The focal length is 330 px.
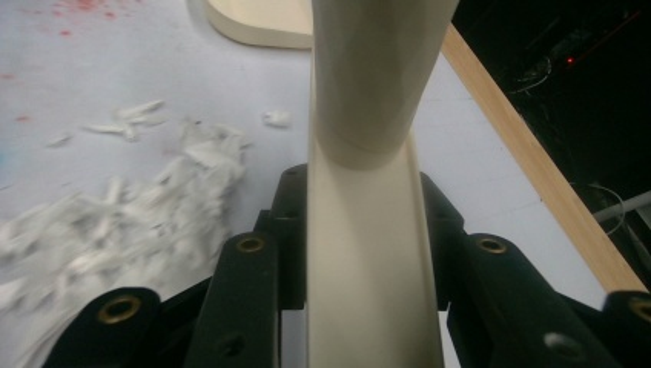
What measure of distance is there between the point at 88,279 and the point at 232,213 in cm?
7.0

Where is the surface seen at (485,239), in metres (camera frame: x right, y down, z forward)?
(0.035, 0.012, 0.073)

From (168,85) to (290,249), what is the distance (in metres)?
0.18

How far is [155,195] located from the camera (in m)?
0.17

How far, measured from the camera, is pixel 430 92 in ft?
1.05

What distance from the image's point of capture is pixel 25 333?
127mm

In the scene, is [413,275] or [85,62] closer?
[413,275]

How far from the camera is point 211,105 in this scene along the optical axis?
217 millimetres

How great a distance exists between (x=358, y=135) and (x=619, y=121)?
1.71 metres

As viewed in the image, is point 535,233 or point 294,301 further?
point 535,233

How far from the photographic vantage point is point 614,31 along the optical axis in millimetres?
1385

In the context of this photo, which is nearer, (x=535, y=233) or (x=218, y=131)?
(x=218, y=131)

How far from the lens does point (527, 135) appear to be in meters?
0.38

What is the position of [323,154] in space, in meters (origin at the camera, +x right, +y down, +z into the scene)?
(0.000, -0.008, 0.091)

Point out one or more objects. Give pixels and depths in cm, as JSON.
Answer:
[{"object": "scraps", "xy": [115, 223], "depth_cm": 15.6}]

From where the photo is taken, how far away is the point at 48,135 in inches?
6.67

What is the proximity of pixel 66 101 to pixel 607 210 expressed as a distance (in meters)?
1.67

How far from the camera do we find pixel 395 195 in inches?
3.35
